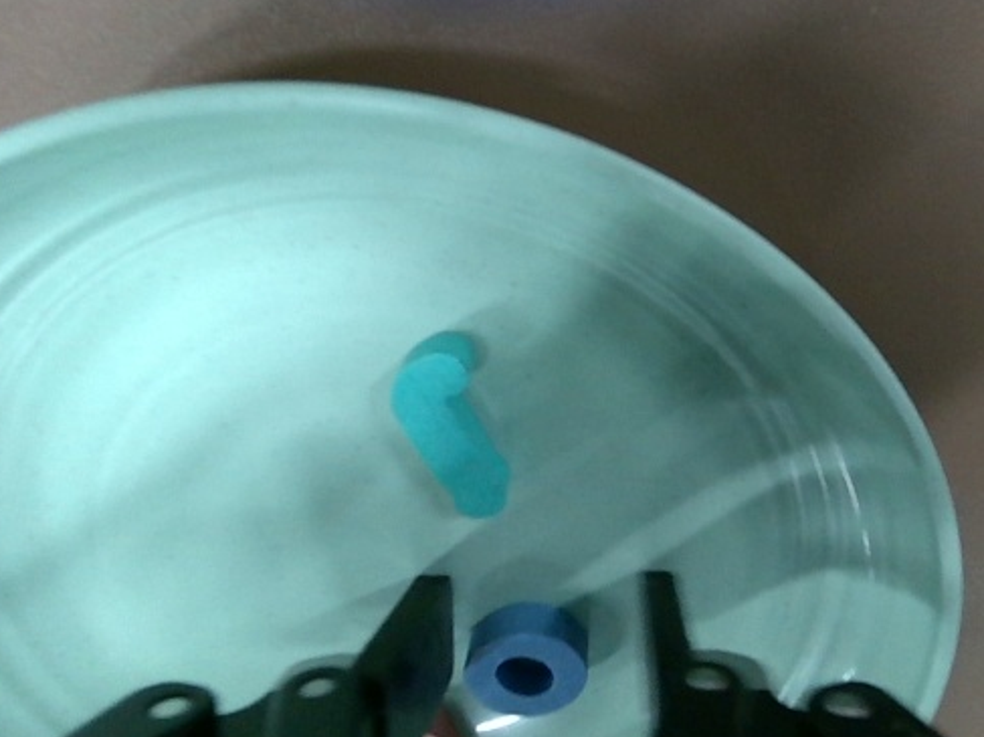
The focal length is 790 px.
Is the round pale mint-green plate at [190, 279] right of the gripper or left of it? left
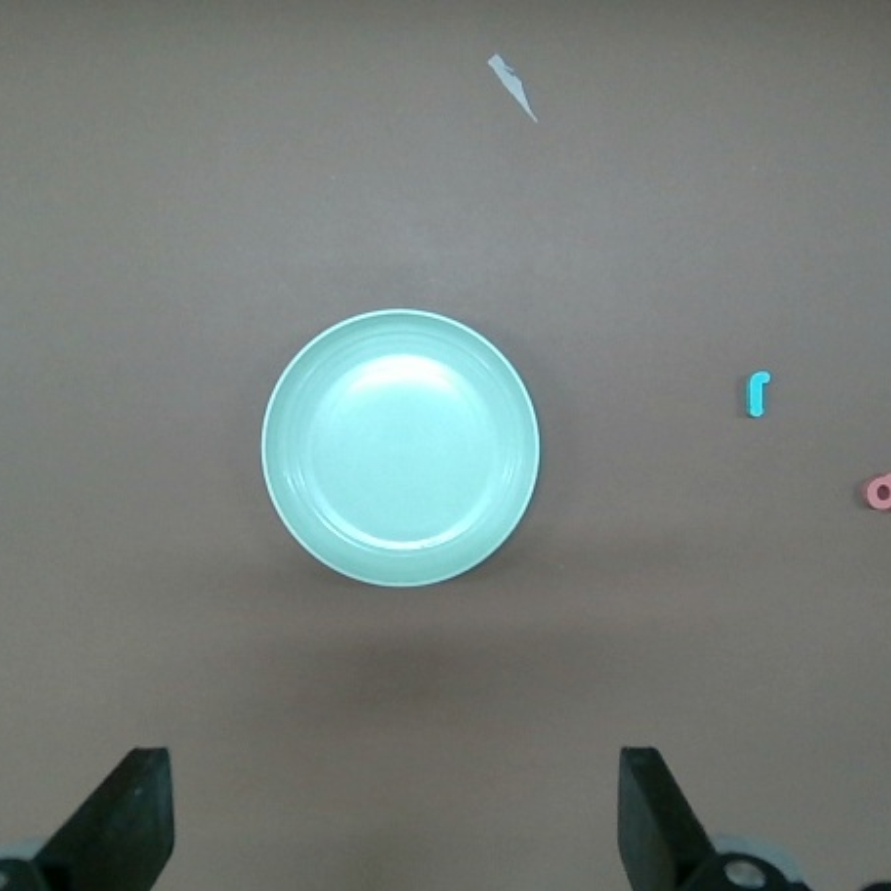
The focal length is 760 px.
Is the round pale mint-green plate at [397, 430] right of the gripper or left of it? left
